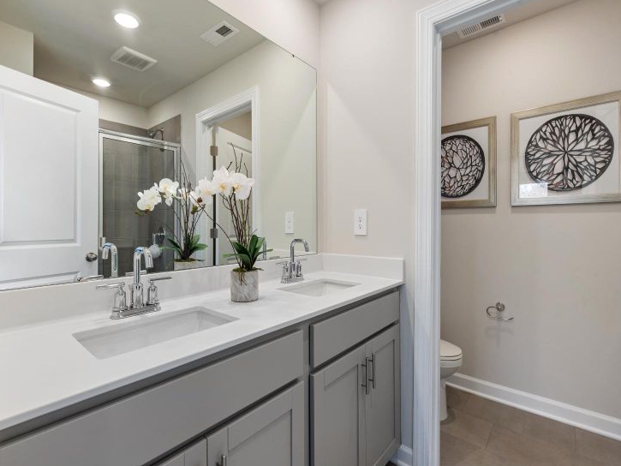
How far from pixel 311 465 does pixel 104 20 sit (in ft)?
5.48

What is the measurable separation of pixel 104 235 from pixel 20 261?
0.24 metres

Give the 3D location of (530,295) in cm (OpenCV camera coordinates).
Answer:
(140, 40, 217)

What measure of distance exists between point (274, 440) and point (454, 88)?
99.1 inches

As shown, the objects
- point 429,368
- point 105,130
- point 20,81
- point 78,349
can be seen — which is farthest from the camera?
point 429,368

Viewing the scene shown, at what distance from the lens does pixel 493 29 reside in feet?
7.47

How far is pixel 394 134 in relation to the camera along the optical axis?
1.72 m

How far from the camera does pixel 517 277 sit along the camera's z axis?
2.22m

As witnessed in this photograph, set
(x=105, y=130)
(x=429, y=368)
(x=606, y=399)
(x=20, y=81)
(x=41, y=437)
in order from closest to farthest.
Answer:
(x=41, y=437) → (x=20, y=81) → (x=105, y=130) → (x=429, y=368) → (x=606, y=399)

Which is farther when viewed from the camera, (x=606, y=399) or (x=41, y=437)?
(x=606, y=399)

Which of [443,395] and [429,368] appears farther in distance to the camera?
[443,395]

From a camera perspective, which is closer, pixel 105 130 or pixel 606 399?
pixel 105 130

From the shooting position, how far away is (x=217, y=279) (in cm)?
149

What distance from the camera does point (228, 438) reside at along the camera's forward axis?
2.73 feet

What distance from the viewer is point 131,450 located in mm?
665

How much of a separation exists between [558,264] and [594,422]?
0.91 metres

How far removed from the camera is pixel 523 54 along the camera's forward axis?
2.21 m

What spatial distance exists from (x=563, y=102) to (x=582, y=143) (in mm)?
275

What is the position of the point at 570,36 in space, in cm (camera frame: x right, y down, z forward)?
(153, -115, 205)

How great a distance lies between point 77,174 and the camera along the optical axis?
1.13 metres

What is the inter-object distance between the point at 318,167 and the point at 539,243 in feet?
4.77

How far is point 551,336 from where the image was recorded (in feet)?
6.88

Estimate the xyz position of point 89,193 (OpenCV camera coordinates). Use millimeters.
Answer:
(-741, -133, 1149)
